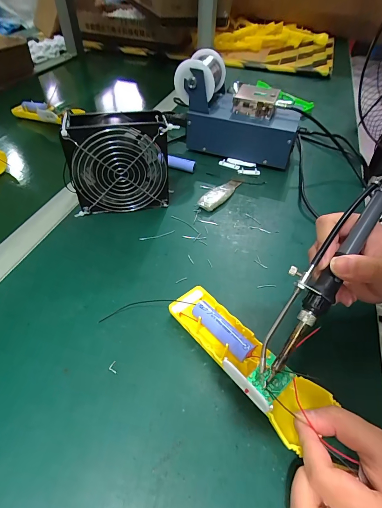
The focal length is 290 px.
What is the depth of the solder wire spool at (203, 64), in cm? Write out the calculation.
Opposite edges: (207, 48), (208, 103)
True size ≈ 9.1 cm
Size in pixels = √((208 − 207)² + (103 − 48)²) = 55 px
Depth = focal length × true size ÷ size in pixels = 290 × 9.1 ÷ 55 = 48.0 cm
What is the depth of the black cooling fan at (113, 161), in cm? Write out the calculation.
Opposite edges: (60, 127), (179, 126)
True size ≈ 15.4 cm
Size in pixels = √((179 − 60)² + (127 − 126)²) = 119 px
Depth = focal length × true size ÷ size in pixels = 290 × 15.4 ÷ 119 = 37.5 cm
